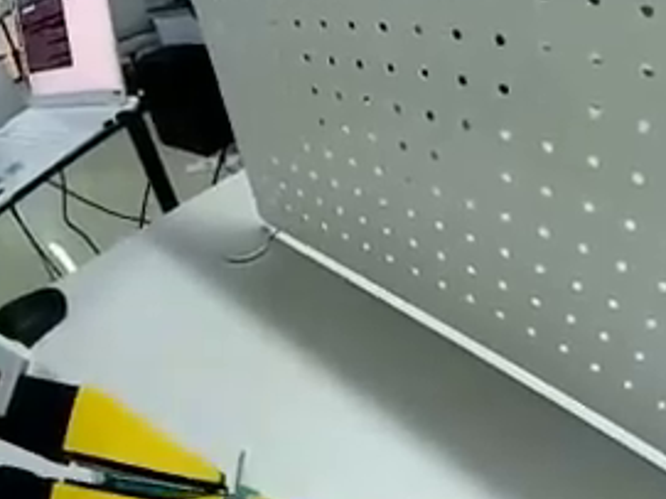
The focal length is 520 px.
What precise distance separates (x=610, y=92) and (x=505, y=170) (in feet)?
0.277

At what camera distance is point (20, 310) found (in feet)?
1.524

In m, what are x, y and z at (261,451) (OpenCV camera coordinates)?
(-0.045, 0.140, 0.340)

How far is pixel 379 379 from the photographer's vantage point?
37.8 cm

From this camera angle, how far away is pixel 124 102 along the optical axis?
659 millimetres

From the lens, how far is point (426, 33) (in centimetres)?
26.3

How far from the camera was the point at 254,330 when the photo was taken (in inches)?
17.32

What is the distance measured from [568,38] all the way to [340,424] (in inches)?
10.98

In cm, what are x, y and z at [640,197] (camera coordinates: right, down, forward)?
(14.9, -2.4, 21.8)

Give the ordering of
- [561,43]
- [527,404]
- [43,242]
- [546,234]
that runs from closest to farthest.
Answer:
[561,43]
[546,234]
[527,404]
[43,242]

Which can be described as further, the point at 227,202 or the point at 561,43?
the point at 227,202

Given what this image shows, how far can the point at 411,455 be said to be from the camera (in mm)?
322

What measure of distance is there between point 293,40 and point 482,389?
0.280 metres

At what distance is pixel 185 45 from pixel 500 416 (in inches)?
106.48

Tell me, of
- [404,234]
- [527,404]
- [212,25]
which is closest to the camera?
[527,404]

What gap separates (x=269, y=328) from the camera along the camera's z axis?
1.442 ft

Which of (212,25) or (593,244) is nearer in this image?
(593,244)

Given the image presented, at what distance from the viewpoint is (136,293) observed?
50.9 centimetres

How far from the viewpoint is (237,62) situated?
1.368 feet

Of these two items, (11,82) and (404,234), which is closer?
(404,234)

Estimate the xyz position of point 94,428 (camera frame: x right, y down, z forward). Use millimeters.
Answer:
(-65, 51, 128)

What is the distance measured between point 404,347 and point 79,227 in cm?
230.1

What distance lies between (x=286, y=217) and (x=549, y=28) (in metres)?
0.336
